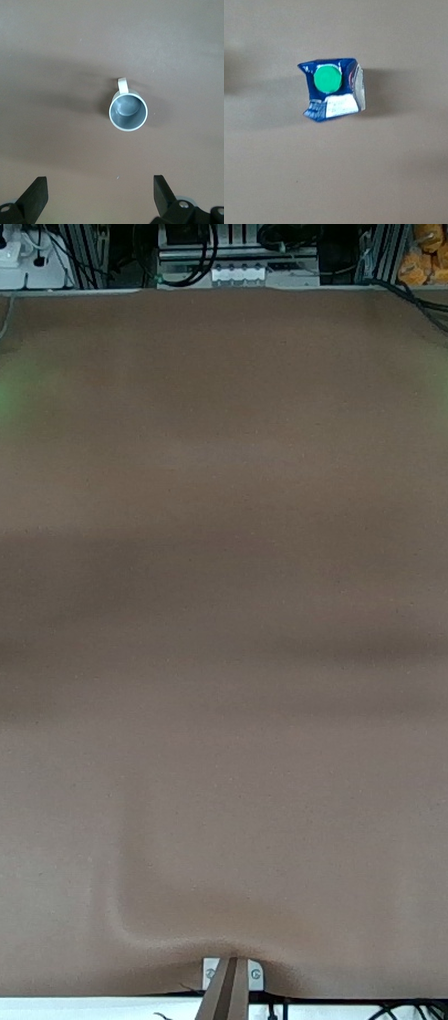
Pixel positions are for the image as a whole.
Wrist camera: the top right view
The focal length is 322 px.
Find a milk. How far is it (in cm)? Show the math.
Location: (331, 89)
Edges: (329, 59), (336, 117)
Span in the image = √((336 − 329)² + (117 − 59)²) = 58 px
Physical span ≈ 6.9 cm
Distance = focal length × physical span / span in the image = 322 × 6.9 / 58 = 38.3 cm
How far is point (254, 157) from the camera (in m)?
0.59
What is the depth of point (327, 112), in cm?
37.7
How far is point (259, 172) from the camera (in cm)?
59.2
